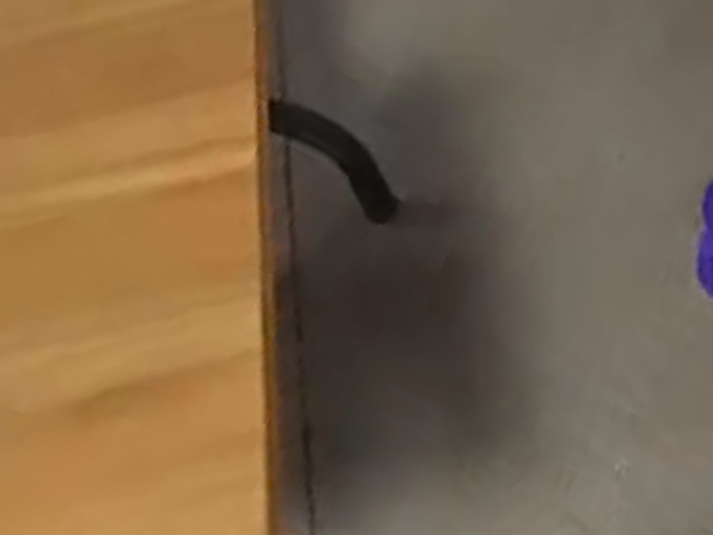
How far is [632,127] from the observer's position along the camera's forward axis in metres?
1.82

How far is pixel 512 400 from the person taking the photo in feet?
4.83

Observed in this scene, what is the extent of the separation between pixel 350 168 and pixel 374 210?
71 mm

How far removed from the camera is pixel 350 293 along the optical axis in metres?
1.55

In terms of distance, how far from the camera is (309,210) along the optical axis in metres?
1.58

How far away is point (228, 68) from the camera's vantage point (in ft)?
2.92

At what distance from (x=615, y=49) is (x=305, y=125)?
581mm

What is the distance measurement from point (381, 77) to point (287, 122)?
53.0 cm

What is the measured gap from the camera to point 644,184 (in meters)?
1.79

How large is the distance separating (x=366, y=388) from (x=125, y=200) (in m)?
0.72

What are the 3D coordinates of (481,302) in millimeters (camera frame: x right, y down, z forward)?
(174, 47, 1544)

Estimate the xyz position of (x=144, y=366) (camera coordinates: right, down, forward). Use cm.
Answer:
(-12.3, 6.1, 75.8)

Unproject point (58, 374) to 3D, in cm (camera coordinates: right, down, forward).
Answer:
(-17.6, 6.6, 77.5)

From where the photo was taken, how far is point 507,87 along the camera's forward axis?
184.9 cm

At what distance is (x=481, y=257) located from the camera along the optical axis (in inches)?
62.30
